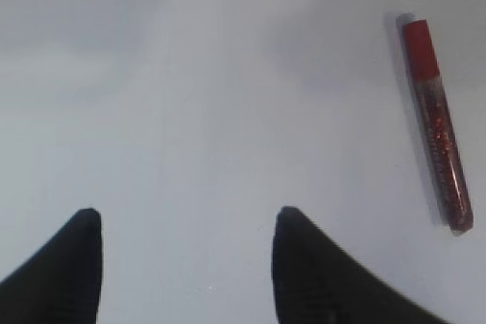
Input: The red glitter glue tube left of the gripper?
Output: no
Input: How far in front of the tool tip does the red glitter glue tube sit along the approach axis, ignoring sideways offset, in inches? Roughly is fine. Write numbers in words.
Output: six inches
